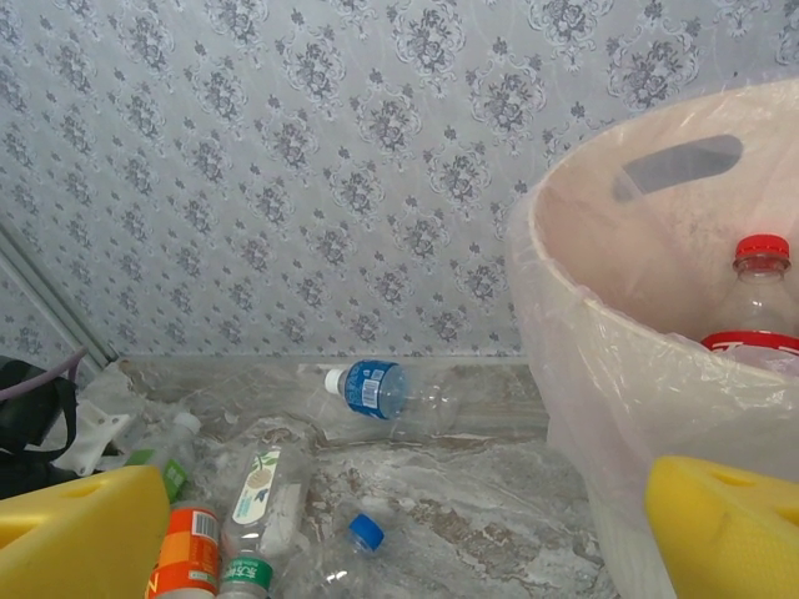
**If the robot pushed the loose-looking blue cap at (365, 527) sideways toward the red-labelled bottle at (758, 315), would it push to the right or left, as seen by the camera?**
Right.

**Which of the gripper's sides, right or left, faces the red-labelled bottle at (758, 315) from the wrist camera's view?**
Right.

